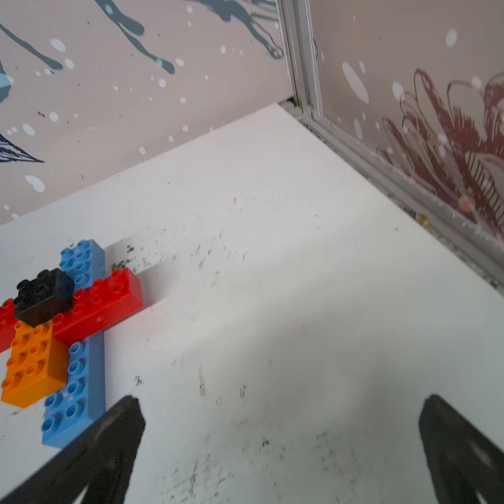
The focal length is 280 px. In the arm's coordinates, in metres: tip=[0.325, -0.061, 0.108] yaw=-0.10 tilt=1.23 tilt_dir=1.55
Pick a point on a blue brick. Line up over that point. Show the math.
Blue brick: at (85, 379)
Going straight down, the gripper lands at: (320, 464)
Error right in the picture ≈ -0.167 m
Error up in the picture ≈ 0.048 m
Picture right, in the arm's axes = (cos(yaw), sin(yaw)) = (cos(-0.10), sin(-0.10)) = (0.995, -0.100)
Picture up, in the arm's axes = (-sin(yaw), cos(yaw)) = (0.100, 0.995)
Move = error right × picture right + error up × picture up = -0.167 × (0.995, -0.100) + 0.048 × (0.100, 0.995) = (-0.161, 0.064) m
Goal = tip + move = (0.325, -0.061) + (-0.161, 0.064) = (0.164, 0.003) m
Length of the move = √((-0.161)² + 0.064²) = 0.173 m
Lined up to begin with (within 0.02 m)? 0.173 ≥ 0.02, so no
